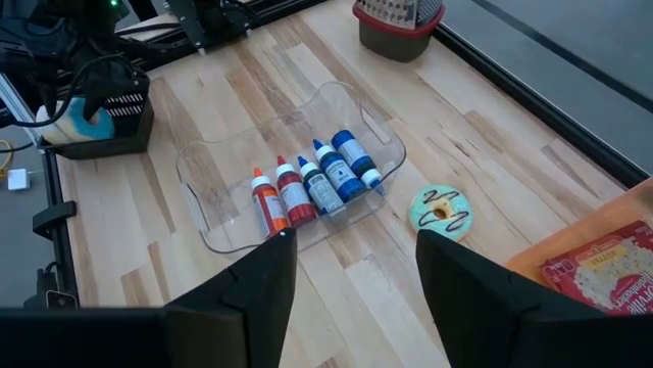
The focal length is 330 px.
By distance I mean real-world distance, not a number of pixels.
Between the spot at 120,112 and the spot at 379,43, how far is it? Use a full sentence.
In the real scene, the spot at 379,43 and the spot at 120,112 are separated by 19.4 inches, point to point.
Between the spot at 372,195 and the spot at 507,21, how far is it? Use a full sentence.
In the real scene, the spot at 507,21 and the spot at 372,195 are separated by 97.9 inches, point to point.
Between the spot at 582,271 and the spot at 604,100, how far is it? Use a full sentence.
In the real scene, the spot at 604,100 and the spot at 582,271 are separated by 80.4 inches, point to point.
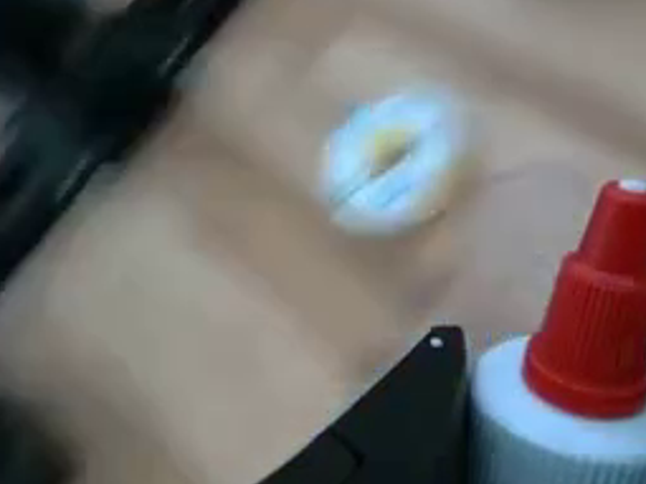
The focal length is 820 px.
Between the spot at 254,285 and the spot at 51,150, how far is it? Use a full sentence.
In the real scene, the spot at 51,150 and the spot at 254,285 are separated by 8.3 inches, point to point.
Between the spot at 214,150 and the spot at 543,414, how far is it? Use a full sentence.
In the real scene, the spot at 543,414 and the spot at 214,150 are separated by 20.0 inches, point to point.
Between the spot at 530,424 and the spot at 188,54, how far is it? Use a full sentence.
In the real scene, the spot at 188,54 and the spot at 530,424 are separated by 22.6 inches, point to point.
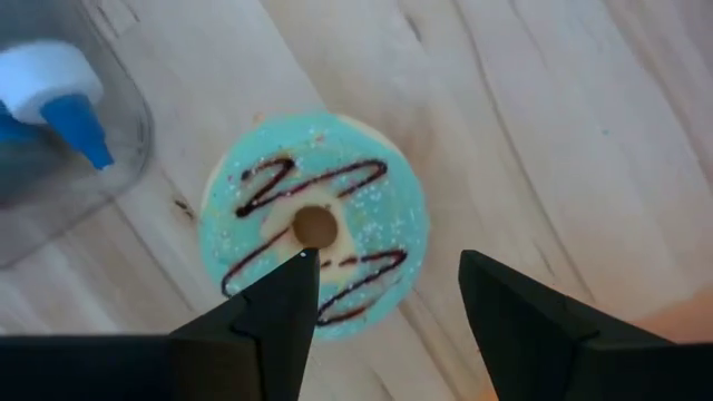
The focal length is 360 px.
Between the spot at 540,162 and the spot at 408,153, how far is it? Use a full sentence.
In the real scene, the spot at 408,153 and the spot at 540,162 are separated by 2.2 inches, point to point.
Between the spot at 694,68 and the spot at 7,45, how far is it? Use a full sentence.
In the real scene, the spot at 7,45 and the spot at 694,68 are separated by 9.9 inches, point to point.
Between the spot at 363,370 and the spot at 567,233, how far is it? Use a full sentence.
In the real scene, the spot at 567,233 and the spot at 363,370 are separated by 4.4 inches, point to point.
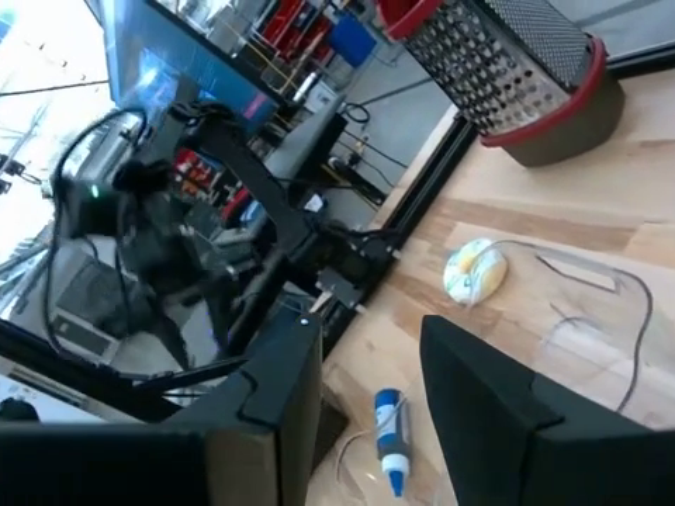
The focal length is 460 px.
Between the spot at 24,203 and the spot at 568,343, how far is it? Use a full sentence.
In the real scene, the spot at 568,343 and the spot at 24,203 are separated by 180.2 inches, point to point.
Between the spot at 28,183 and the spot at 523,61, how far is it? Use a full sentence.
In the real scene, the spot at 523,61 and the spot at 28,183 are separated by 176.1 inches, point to point.
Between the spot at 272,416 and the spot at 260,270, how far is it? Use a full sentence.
In the real scene, the spot at 260,270 and the spot at 272,416 are separated by 44.2 inches, point to point.
